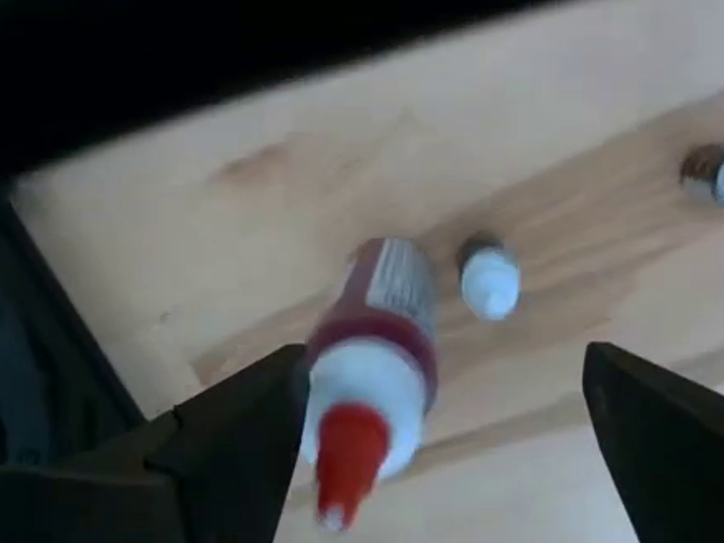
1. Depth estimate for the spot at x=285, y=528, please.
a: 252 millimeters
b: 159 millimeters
a: 252 millimeters
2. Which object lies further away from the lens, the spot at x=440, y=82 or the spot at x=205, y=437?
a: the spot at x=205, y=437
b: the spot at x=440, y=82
b: the spot at x=440, y=82
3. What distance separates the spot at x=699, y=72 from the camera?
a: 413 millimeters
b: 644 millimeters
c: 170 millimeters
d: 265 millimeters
c: 170 millimeters
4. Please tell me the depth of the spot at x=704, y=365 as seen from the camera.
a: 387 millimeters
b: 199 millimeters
b: 199 millimeters
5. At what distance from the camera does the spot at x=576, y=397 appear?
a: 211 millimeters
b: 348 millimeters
a: 211 millimeters
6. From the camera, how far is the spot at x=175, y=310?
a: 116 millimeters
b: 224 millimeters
b: 224 millimeters
